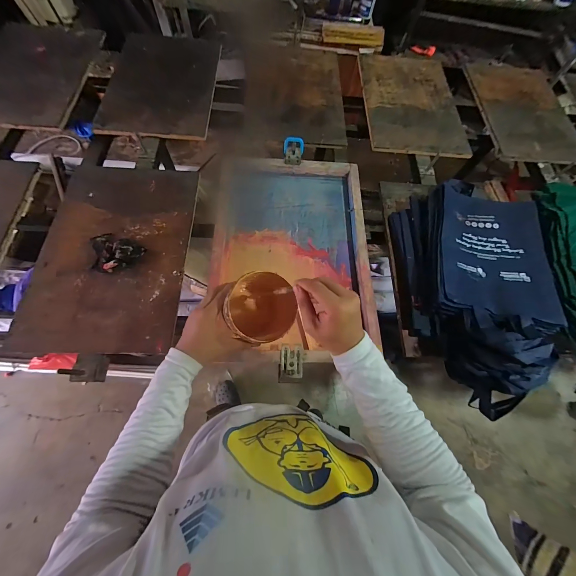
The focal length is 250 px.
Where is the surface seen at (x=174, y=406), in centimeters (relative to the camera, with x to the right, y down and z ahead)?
(-17.3, 18.0, 38.2)

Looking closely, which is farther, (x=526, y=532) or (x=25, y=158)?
(x=25, y=158)

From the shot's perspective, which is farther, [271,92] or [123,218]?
[271,92]

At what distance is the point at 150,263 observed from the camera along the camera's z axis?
2.381 feet

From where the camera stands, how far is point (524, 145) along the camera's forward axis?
1057 millimetres

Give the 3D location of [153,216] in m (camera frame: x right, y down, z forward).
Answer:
(-0.420, -0.223, 0.783)

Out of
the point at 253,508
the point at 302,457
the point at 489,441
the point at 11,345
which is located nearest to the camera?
the point at 253,508

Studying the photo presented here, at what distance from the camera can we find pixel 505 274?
2.311ft

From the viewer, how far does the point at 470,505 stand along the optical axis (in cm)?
30.8

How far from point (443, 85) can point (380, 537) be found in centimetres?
159.6

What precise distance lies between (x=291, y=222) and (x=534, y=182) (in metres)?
1.073

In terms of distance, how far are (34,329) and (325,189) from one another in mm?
931

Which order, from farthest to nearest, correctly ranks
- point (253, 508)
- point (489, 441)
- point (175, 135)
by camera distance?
point (489, 441) → point (175, 135) → point (253, 508)

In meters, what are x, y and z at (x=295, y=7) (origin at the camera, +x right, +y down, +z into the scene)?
(0.056, -1.992, 1.790)

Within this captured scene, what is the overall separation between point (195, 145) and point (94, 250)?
1958 millimetres

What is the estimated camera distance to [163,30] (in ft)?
5.898

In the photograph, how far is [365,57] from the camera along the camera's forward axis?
4.165 feet

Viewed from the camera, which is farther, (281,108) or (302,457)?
(281,108)

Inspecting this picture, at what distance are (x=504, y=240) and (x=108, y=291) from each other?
3.785ft

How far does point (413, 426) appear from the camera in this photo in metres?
0.354

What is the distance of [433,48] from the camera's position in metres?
2.001

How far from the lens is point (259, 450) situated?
33.5cm

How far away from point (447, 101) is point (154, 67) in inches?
50.18
